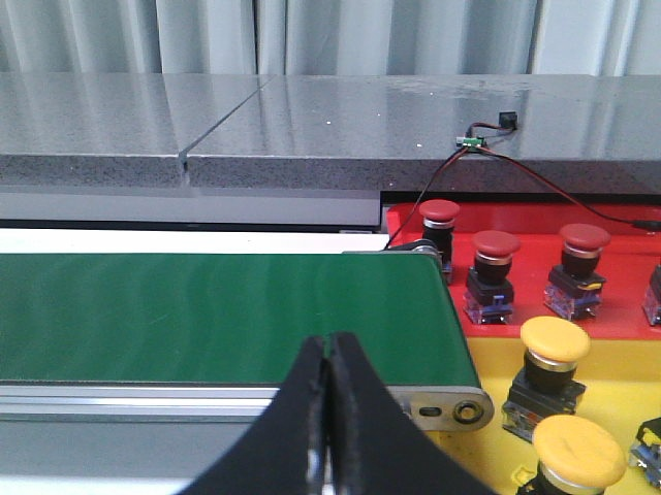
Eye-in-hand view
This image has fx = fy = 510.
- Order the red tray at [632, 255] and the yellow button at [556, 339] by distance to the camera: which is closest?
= yellow button
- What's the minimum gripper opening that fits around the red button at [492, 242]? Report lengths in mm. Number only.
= 35
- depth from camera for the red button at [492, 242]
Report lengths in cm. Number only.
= 40.4
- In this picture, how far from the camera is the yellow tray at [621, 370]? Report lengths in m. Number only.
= 0.369
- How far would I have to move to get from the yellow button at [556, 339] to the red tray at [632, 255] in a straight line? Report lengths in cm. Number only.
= 31.1
